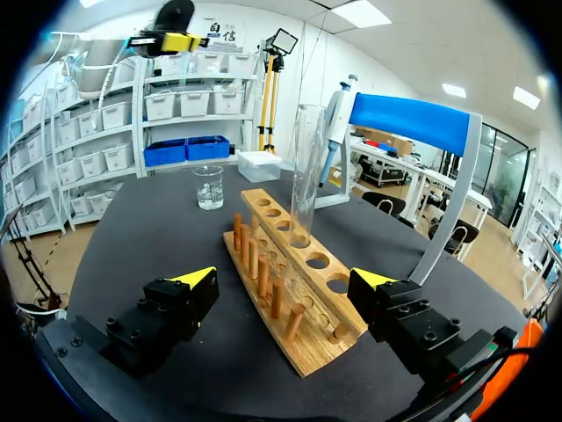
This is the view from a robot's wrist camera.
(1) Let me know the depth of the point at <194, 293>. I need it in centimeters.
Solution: 7 cm
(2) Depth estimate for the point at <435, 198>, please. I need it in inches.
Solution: 91 in
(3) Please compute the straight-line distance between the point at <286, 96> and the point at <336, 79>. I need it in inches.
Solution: 41 in
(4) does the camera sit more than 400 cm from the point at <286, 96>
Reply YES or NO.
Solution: NO
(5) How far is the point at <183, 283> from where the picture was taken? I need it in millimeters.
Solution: 65 mm
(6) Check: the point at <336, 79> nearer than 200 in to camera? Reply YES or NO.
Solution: YES
